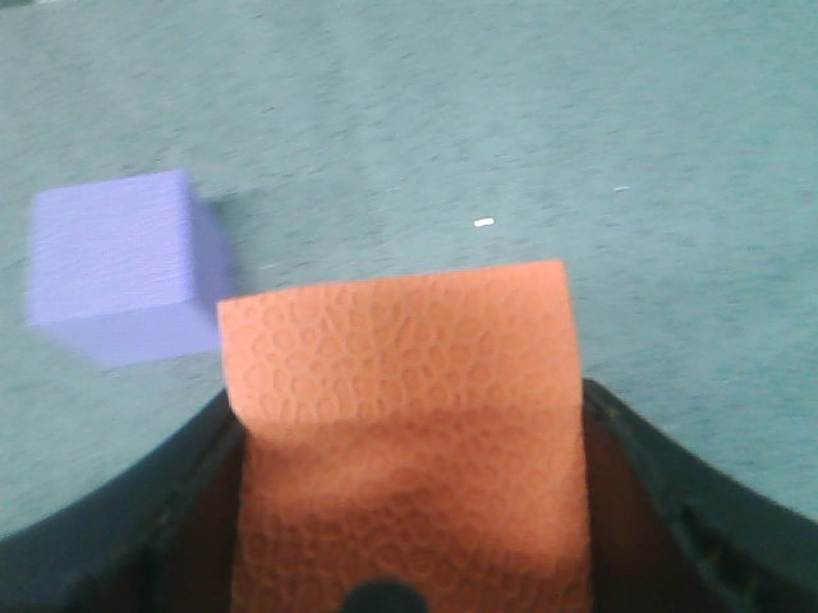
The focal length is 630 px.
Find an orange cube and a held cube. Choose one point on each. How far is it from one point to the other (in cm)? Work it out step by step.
Orange cube: pixel (403, 434), depth: about 9.9 cm
Held cube: pixel (120, 267), depth: about 24.4 cm
Gap across the image: about 11.4 cm
Depth gap = 24.4 - 9.9 = 14.5 cm
Distance = sqrt(gap across the image^2 + depth gap^2) = sqrt(11.4^2 + 14.5^2) = 18.4 cm
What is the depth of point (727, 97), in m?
0.334
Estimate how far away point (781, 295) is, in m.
0.287
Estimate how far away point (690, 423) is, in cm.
26.7
